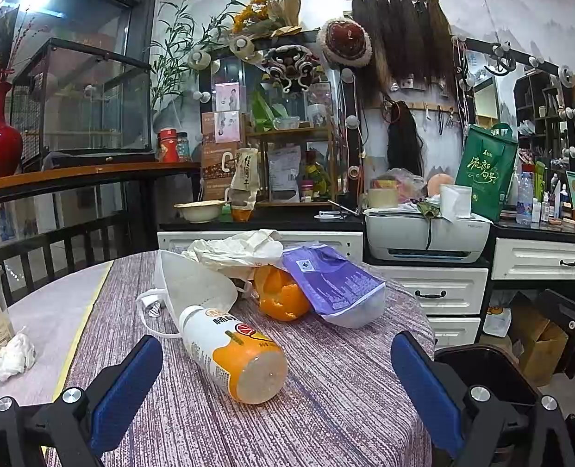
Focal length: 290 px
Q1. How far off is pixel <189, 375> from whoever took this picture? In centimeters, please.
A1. 25.2

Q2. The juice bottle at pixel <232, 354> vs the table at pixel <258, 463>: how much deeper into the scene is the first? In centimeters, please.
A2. 5.3

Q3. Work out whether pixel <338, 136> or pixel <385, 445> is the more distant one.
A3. pixel <338, 136>

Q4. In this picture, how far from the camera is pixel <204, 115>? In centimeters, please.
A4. 122.6

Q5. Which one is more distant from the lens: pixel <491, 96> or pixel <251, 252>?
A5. pixel <491, 96>

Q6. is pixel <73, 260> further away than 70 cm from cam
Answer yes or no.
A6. Yes.

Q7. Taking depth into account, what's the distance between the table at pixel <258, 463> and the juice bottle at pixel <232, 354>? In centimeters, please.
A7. 8.9

